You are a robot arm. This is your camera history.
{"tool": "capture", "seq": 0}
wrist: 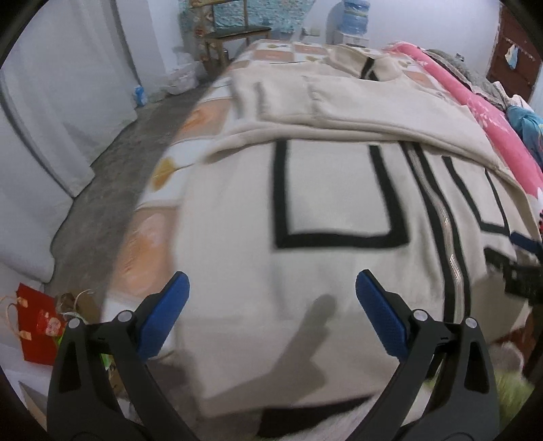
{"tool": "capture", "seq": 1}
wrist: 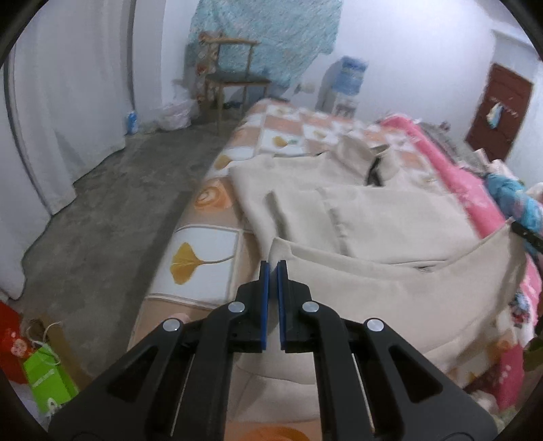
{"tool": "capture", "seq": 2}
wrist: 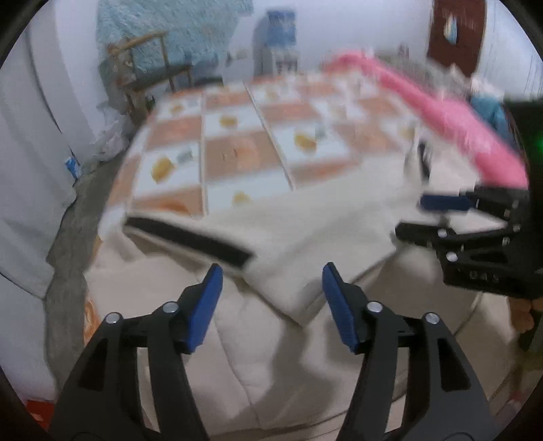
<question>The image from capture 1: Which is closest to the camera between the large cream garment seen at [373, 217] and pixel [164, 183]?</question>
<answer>the large cream garment seen at [373, 217]</answer>
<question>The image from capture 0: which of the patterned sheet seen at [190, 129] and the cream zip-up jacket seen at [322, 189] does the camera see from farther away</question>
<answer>the patterned sheet</answer>
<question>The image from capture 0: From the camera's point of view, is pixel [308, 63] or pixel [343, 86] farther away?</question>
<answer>pixel [308, 63]</answer>
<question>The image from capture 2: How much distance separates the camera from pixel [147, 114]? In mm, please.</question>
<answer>1011 millimeters</answer>
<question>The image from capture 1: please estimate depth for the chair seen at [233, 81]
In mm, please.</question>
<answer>1160 millimeters</answer>
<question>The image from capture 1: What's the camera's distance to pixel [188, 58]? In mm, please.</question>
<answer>1436 millimeters</answer>
